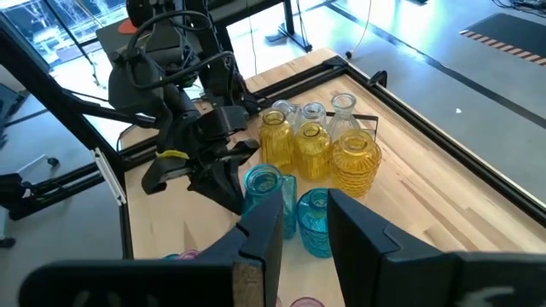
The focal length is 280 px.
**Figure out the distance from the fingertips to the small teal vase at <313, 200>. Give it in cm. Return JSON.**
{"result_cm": 23.8}

